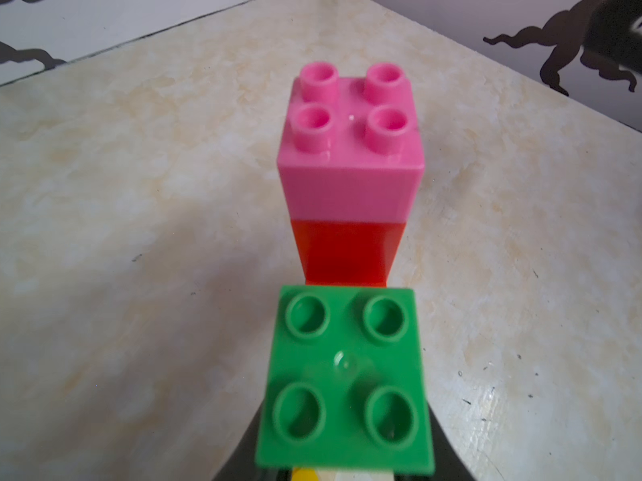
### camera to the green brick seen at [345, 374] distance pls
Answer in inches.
2.2 in

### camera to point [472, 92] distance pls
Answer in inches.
15.1 in

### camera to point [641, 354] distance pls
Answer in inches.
8.5 in

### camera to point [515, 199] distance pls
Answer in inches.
11.4 in

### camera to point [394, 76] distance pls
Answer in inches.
2.6 in

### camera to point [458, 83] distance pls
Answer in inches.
15.5 in

